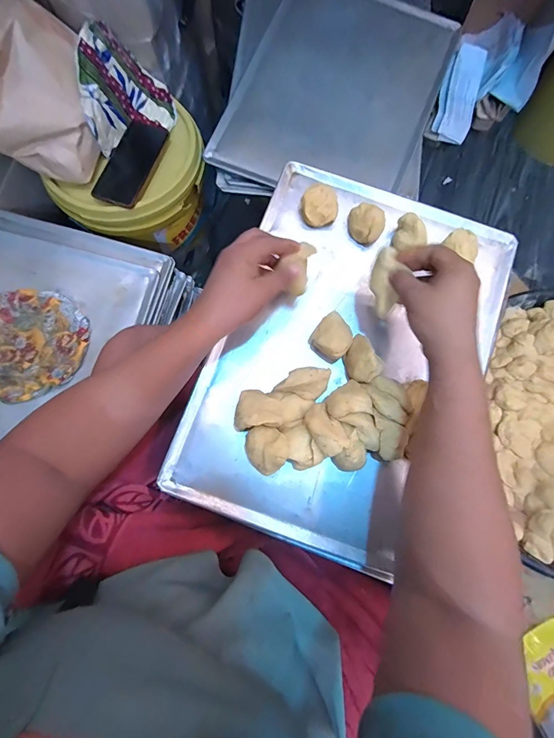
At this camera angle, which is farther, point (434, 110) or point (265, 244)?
point (434, 110)

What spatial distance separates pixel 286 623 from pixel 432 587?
0.598 ft

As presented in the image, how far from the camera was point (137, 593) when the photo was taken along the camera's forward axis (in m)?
0.334

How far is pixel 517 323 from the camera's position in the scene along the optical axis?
713 mm

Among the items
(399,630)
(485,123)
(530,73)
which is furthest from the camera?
(485,123)

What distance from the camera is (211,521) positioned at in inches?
17.03

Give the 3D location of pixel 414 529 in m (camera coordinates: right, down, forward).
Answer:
(0.121, 0.142, 0.305)

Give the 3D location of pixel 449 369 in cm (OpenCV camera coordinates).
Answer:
(15.2, 0.0, 30.5)

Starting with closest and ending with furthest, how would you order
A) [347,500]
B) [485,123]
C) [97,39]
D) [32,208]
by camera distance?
[347,500] → [97,39] → [32,208] → [485,123]

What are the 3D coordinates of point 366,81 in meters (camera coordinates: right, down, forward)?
(0.159, -0.509, 0.612)

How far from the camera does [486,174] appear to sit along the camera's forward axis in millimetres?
955

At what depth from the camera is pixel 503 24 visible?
2.893 feet

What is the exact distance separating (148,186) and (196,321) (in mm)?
395

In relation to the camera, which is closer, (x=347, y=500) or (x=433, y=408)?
(x=433, y=408)

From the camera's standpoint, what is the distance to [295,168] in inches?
18.34

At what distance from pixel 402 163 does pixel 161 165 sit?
16.28 inches

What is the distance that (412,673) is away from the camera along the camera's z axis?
0.878 feet

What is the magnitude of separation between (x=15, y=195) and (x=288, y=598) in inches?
32.21

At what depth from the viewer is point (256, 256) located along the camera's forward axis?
35.5cm

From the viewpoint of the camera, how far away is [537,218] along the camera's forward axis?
0.942 metres

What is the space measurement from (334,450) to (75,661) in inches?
10.08

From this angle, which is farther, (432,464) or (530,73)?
(530,73)

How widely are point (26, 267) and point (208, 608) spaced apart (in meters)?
0.583
